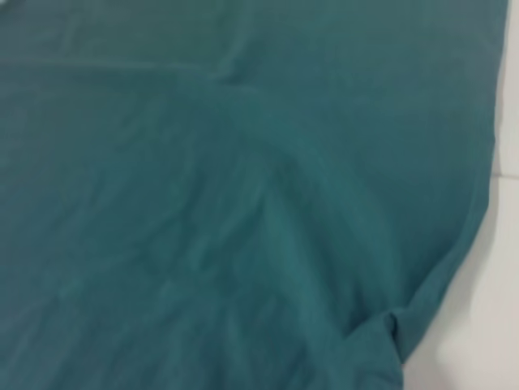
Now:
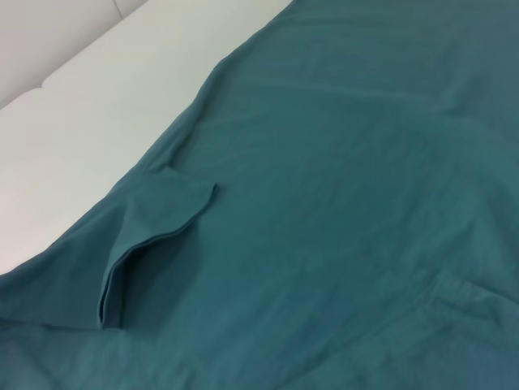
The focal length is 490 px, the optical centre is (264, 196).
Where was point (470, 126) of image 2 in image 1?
[256, 99]
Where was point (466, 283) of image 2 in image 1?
[263, 279]
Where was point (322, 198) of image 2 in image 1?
[86, 200]
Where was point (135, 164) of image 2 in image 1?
out of view
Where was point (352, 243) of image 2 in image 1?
[125, 251]
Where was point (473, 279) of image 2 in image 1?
[271, 271]
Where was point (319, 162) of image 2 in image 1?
[83, 155]
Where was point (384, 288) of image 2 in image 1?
[166, 303]
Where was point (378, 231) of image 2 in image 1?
[157, 231]
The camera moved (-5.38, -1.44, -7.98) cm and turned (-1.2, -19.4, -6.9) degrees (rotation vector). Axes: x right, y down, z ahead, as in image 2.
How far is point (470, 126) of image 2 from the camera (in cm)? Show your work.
Same point in image 1: (256, 99)
Lens distortion: small
Corrected for the turn = (256, 99) rotated by (1.2, 19.4, 6.9) degrees = (441, 92)
Shift in y = 92 − 126 = -34 px
Pixels from centre = 92 − 196 = -104 px
Depth = (focal length × move down − pixels from centre × move ahead) ÷ shift = (490 × (-1.44) − (-104) × (-7.98)) ÷ (-34) = (-705.6 − 829.92) ÷ (-34) = -1535.52 ÷ (-34) = 45.2 cm
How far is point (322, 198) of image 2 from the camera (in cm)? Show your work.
Same point in image 1: (86, 200)
Lens distortion: small
Corrected for the turn = (86, 200) rotated by (1.2, 19.4, 6.9) degrees = (260, 179)
Shift in x = 260 − 322 = -62 px
Pixels from centre = 260 − 264 = -4 px
Depth = (focal length × move right − pixels from centre × move ahead) ÷ shift = (490 × (-5.38) − (-4) × (-7.98)) ÷ (-62) = (-2636.2 − 31.92) ÷ (-62) = -2668.12 ÷ (-62) = 43.0 cm
